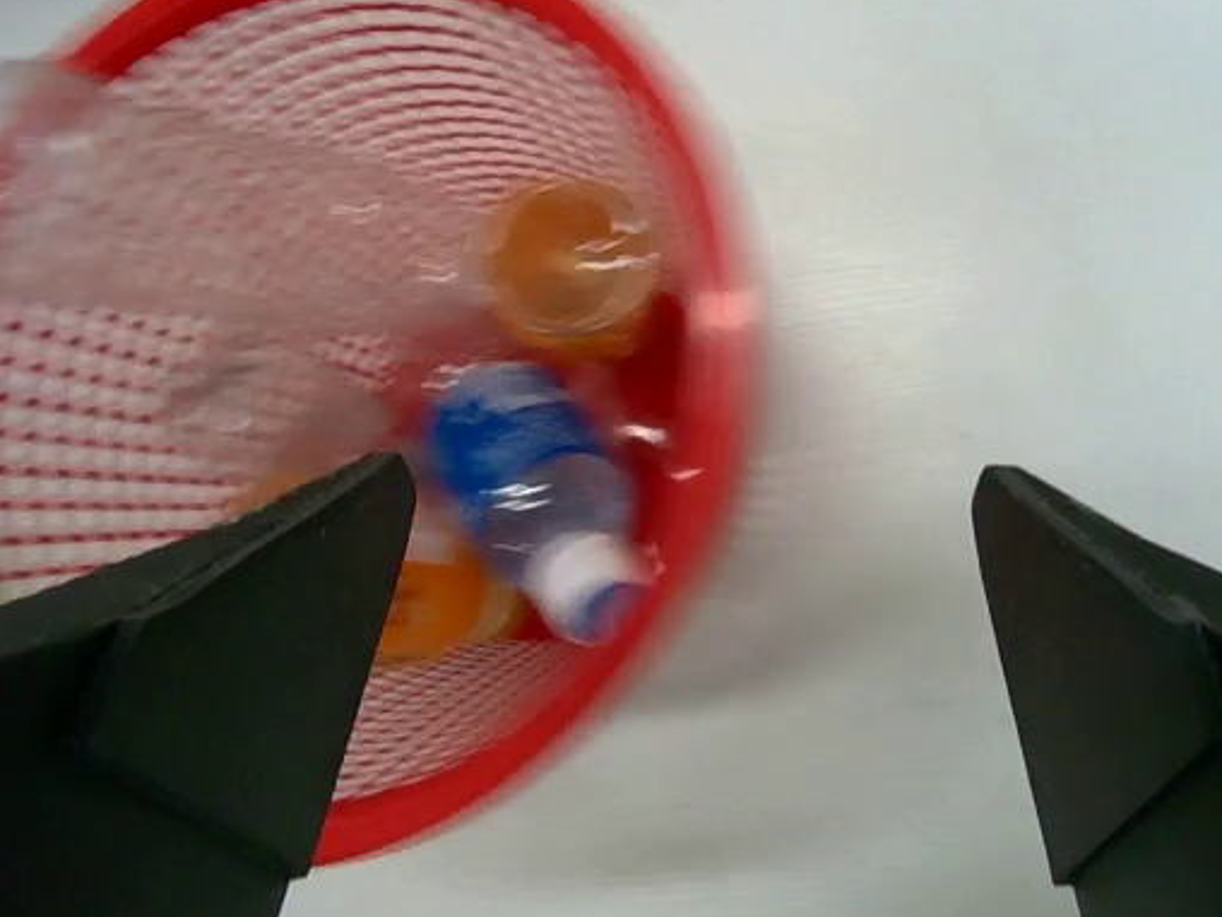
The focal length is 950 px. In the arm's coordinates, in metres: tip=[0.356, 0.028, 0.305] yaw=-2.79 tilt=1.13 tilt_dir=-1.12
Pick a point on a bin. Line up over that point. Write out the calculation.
Bin: at (725, 345)
Where the gripper would land: (847, 563)
Offset right in the picture ≈ -0.015 m
Offset up in the picture ≈ 0.049 m
Picture right, in the arm's axes = (cos(yaw), sin(yaw)) = (cos(-2.79), sin(-2.79)) = (-0.939, -0.344)
Picture up, in the arm's axes = (-sin(yaw), cos(yaw)) = (0.344, -0.939)
Move = offset right · picture right + offset up · picture up = -0.015 · (-0.939, -0.344) + 0.049 · (0.344, -0.939) = (0.031, -0.041) m
Target = tip + move = (0.356, 0.028) + (0.031, -0.041) = (0.387, -0.013) m
Length of the move = √(0.031² + (-0.041)²) = 0.051 m
Lined up before moving (within 0.02 m)? 0.051 ≥ 0.02, so no
